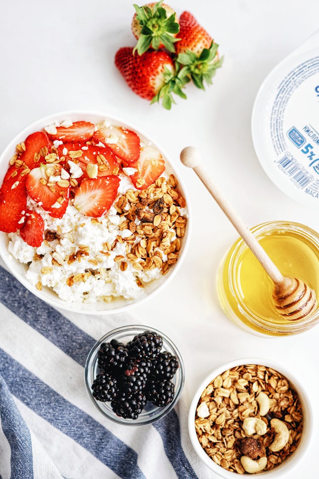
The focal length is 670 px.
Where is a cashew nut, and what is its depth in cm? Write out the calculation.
Location: (279, 435)
Opposite edges: (276, 451), (279, 420)
Apparent size = √((279 − 276)² + (451 − 420)²) = 31 px
Real size ≈ 2.4 cm
Depth = focal length × real size ÷ apparent size = 670 × 2.4 ÷ 31 = 51.9 cm
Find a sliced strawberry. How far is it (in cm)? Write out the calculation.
Location: (92, 158)
Opposite edges: (58, 147), (118, 167)
Apparent size = √((118 − 58)² + (167 − 147)²) = 63 px
Real size ≈ 4.3 cm
Depth = focal length × real size ÷ apparent size = 670 × 4.3 ÷ 63 = 45.7 cm
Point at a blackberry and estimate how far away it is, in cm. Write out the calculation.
Location: (135, 378)
Opposite edges: (123, 397), (146, 358)
Apparent size = √((146 − 123)² + (397 − 358)²) = 45 px
Real size ≈ 3.1 cm
Depth = focal length × real size ÷ apparent size = 670 × 3.1 ÷ 45 = 46.2 cm
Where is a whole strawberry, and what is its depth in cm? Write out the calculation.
Location: (197, 50)
Opposite edges: (184, 11), (203, 88)
Apparent size = √((203 − 184)² + (88 − 11)²) = 79 px
Real size ≈ 5.9 cm
Depth = focal length × real size ÷ apparent size = 670 × 5.9 ÷ 79 = 50.0 cm
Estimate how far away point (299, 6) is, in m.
0.518
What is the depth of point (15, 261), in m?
0.467
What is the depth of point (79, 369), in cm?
51.9
